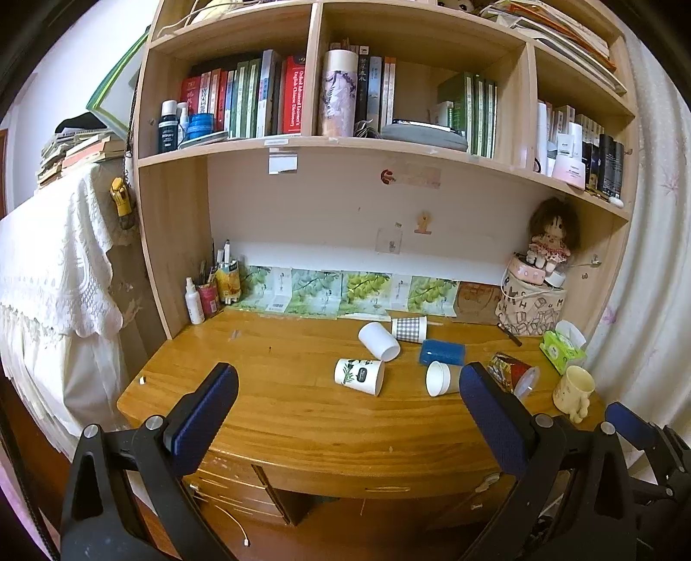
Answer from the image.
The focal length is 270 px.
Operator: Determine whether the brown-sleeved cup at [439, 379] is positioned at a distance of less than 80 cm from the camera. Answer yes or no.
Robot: yes
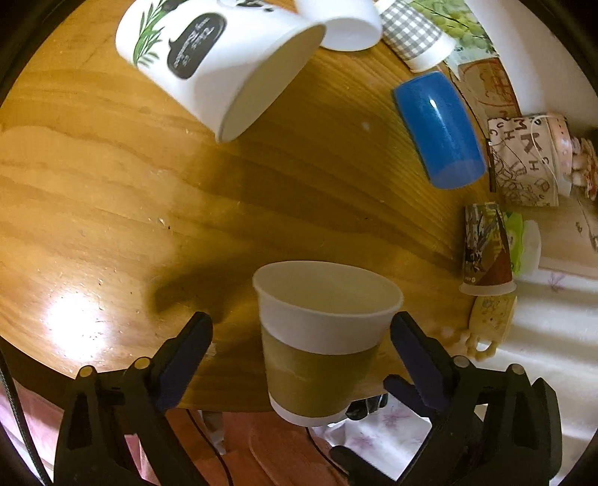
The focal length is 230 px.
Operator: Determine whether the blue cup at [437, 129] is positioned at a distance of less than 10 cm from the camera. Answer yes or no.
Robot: no
